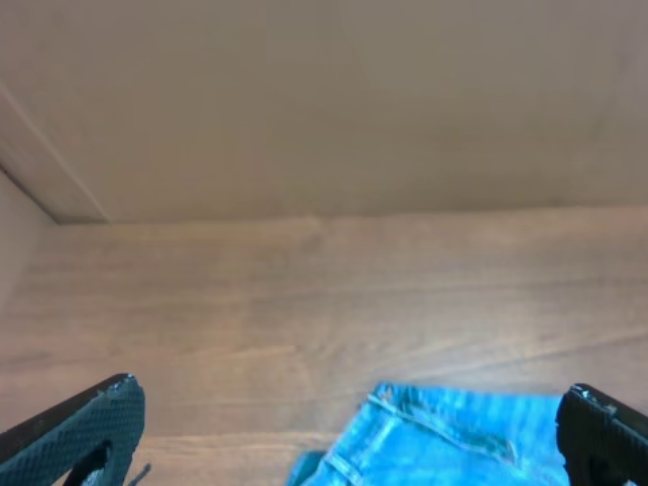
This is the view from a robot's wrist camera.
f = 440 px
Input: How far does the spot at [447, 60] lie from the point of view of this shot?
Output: 21.4 inches
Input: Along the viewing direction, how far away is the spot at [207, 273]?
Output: 29.1 inches
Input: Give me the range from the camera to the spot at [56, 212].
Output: 31.9 inches
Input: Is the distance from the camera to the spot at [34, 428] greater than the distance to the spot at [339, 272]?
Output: No
